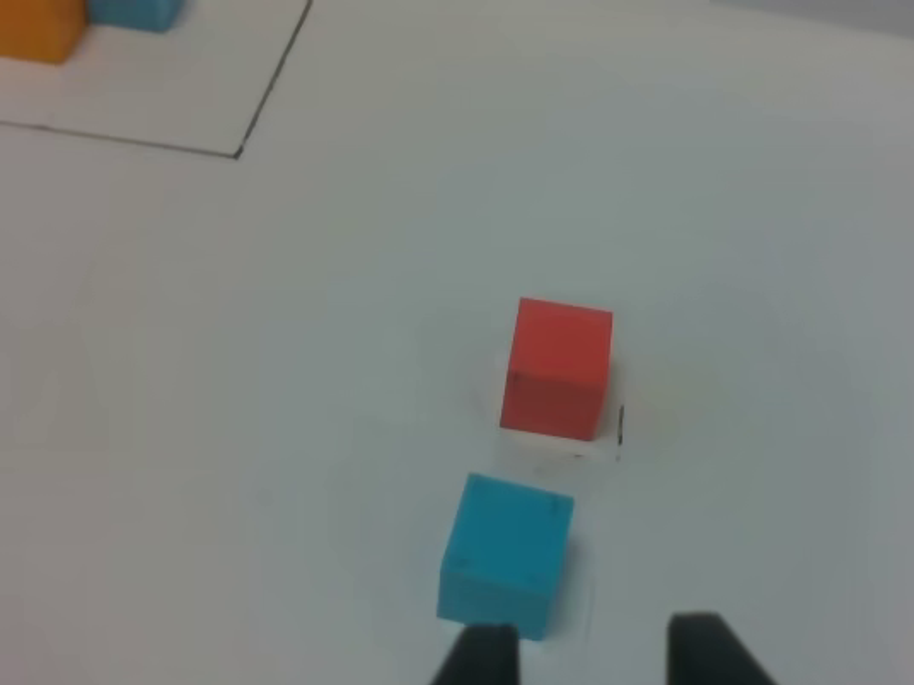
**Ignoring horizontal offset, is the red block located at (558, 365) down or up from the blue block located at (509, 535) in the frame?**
up

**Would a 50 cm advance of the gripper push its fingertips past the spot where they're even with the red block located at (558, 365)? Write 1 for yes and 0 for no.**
1

